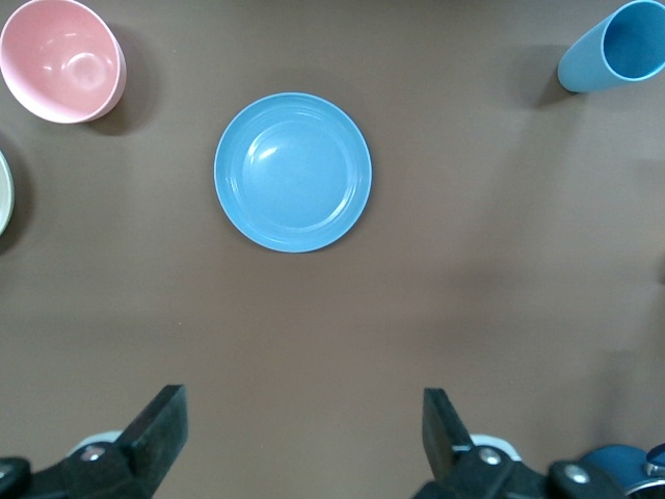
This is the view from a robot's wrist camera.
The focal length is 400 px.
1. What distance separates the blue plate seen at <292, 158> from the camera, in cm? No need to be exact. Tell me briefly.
52 centimeters.
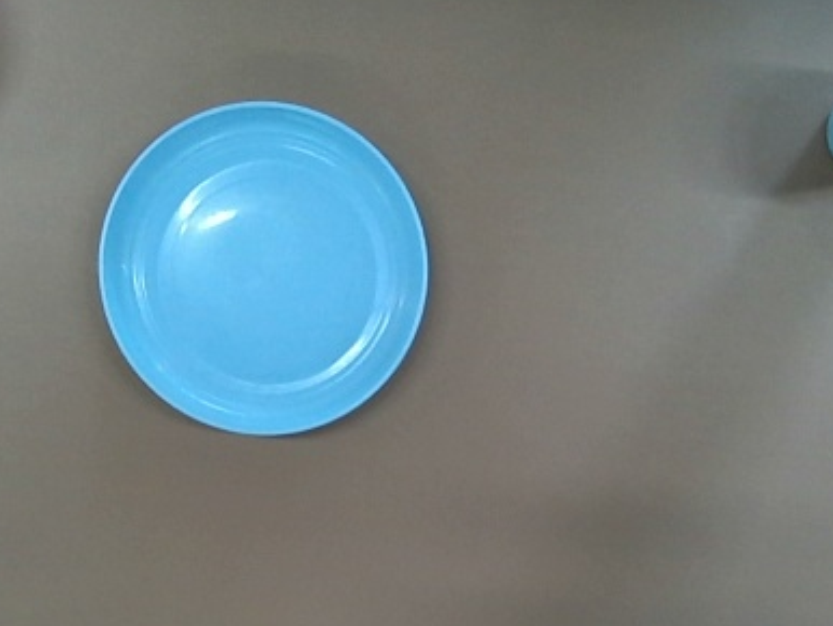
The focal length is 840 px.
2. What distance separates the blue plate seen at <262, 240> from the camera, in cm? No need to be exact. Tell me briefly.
52 centimeters.
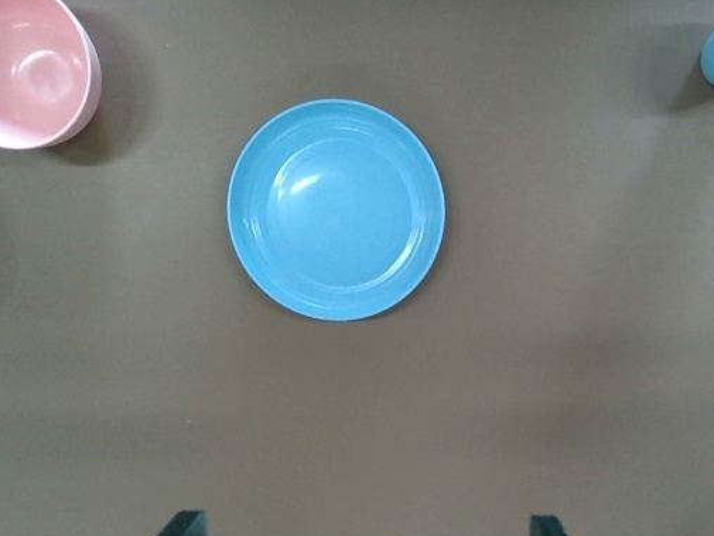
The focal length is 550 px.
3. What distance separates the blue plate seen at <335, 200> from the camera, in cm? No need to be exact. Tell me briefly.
52 centimeters.
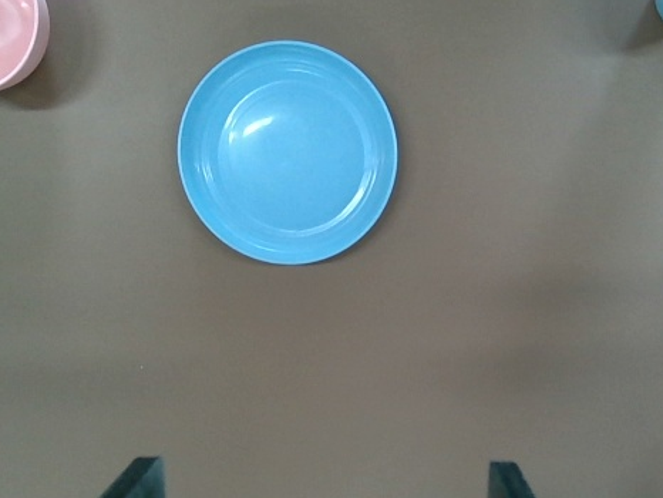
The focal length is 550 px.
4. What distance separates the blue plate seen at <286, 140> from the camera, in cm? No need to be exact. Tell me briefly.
51 centimeters.
